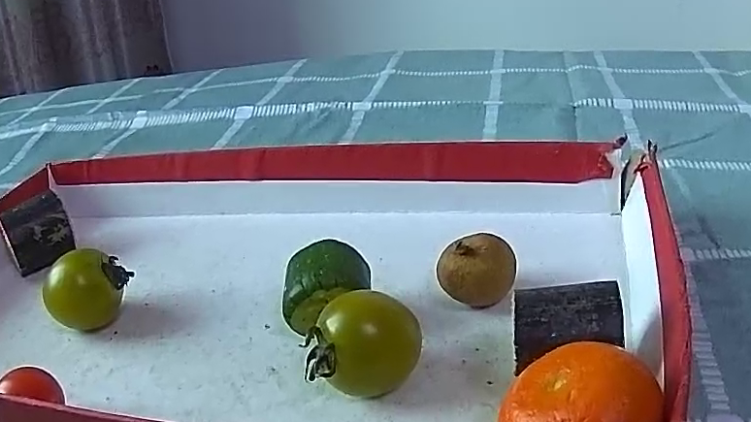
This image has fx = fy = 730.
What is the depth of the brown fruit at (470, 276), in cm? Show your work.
Actual size ≈ 2.9 cm
Edges: (450, 297), (505, 242)
Apparent size = √((505 - 450)² + (297 - 242)²) = 78 px
Depth = focal length × actual size / apparent size = 730 × 2.9 / 78 = 27.1 cm
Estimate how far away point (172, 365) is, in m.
0.261
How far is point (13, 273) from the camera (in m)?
0.338
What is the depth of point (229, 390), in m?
0.248
